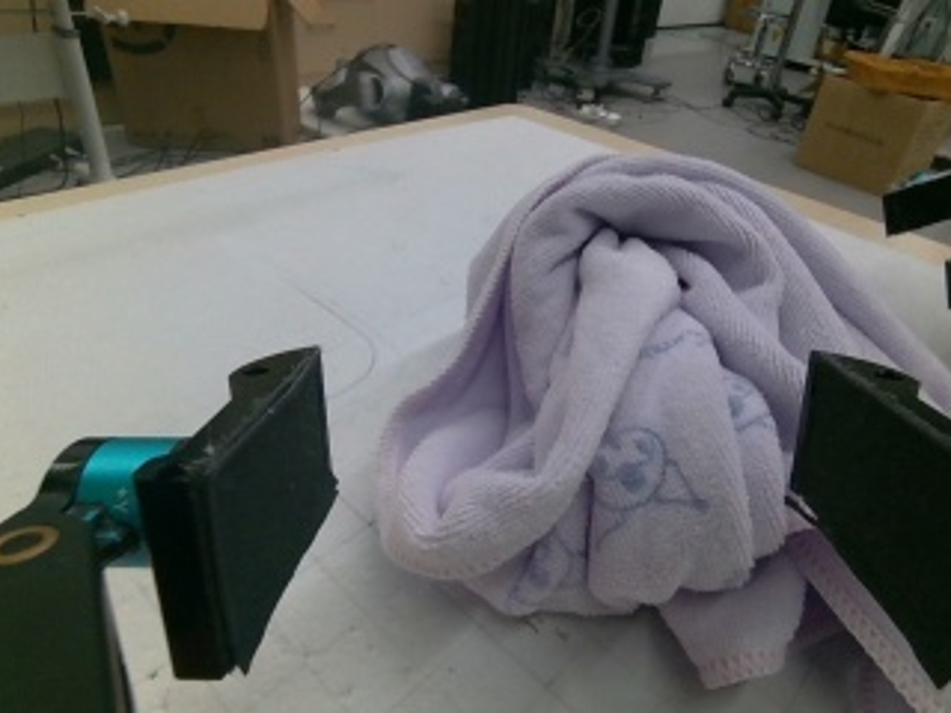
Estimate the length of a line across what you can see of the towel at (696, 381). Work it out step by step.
Actual size ≈ 14.3 cm
Edge pixels: (548, 613), (800, 220)
Size in the image = √((800 - 548)² + (613 - 220)²) = 467 px
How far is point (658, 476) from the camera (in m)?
0.15
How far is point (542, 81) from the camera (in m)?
3.16
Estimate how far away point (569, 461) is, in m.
0.15
